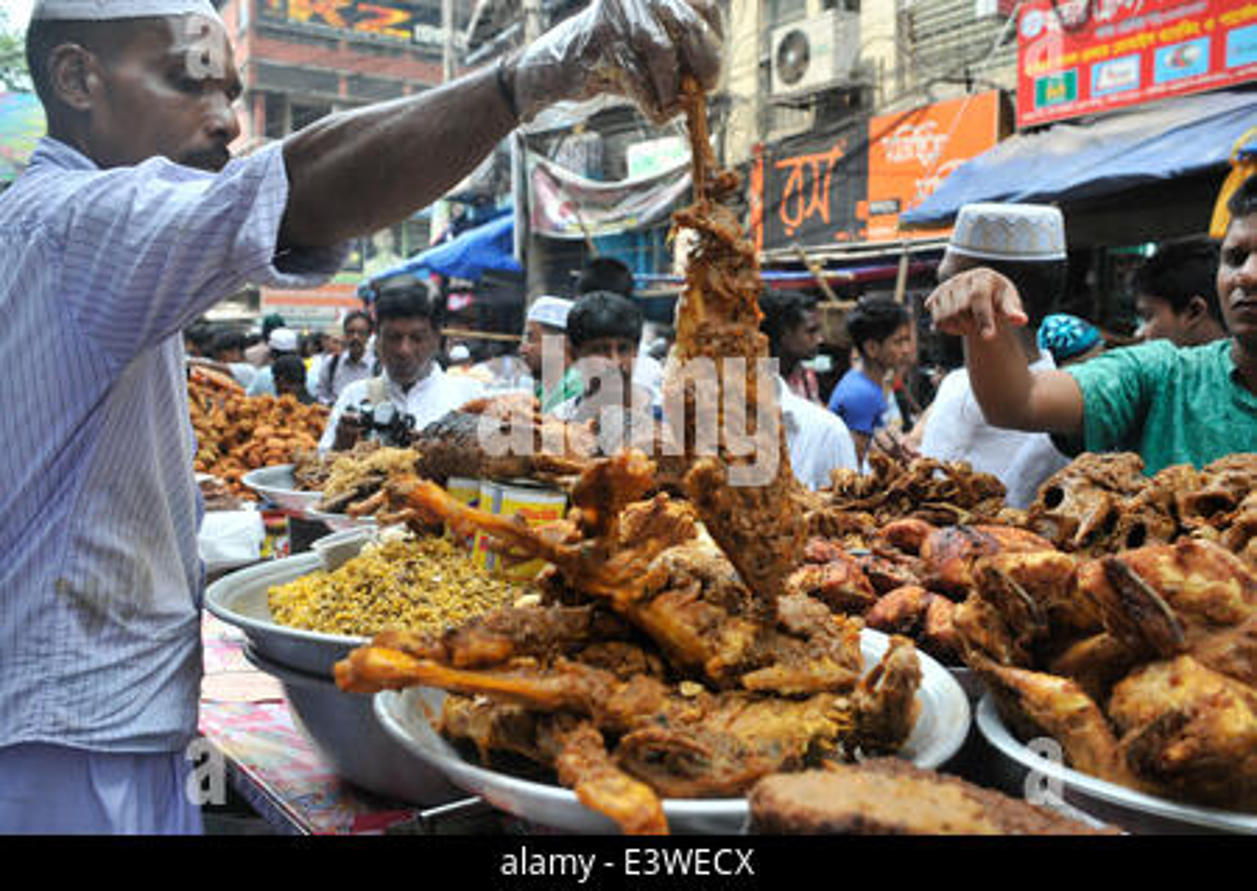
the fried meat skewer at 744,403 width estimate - 9 cm
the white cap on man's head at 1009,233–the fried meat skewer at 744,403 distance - 121 cm
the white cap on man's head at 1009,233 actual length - 19 cm
